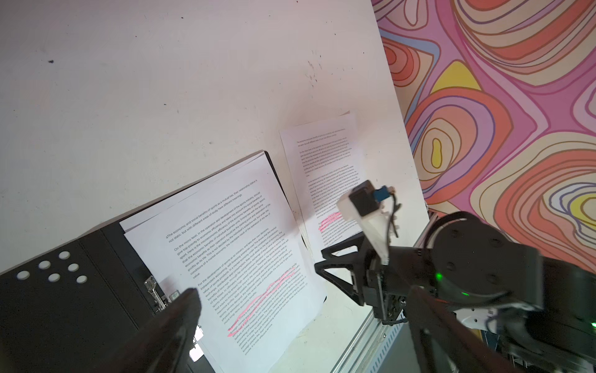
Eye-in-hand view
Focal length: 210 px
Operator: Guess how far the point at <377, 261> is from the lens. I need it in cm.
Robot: 25.8 cm
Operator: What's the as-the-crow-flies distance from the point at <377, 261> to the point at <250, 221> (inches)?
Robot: 7.8 in
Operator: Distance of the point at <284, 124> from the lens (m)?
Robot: 0.388 m
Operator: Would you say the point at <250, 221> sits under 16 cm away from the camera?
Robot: no
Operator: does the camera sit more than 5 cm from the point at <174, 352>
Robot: yes
